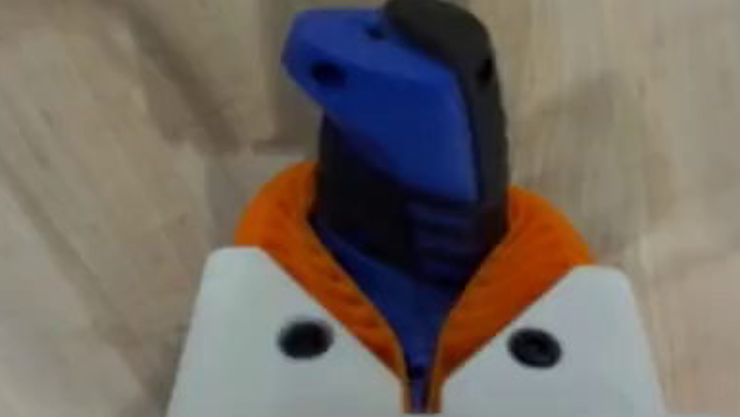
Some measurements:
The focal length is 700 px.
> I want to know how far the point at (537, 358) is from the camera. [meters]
Around 0.127 meters.
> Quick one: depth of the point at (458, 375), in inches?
Its depth is about 4.8 inches.
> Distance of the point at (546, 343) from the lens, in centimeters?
Around 12.8 centimeters.
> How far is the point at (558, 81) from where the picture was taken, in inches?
Looks like 8.4 inches.
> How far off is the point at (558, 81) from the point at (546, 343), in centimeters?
Somewhere around 10.9 centimeters.
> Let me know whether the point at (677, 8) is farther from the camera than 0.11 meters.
yes
